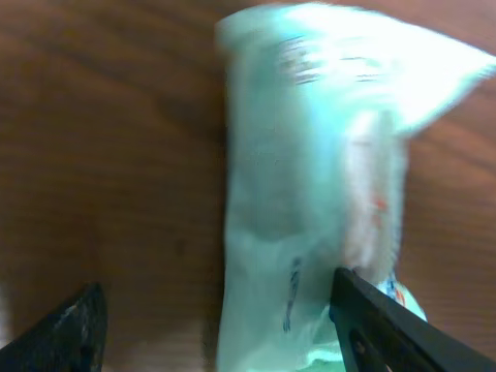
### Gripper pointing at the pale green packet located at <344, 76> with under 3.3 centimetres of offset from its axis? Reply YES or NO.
NO

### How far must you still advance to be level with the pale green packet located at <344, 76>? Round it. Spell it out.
Three centimetres

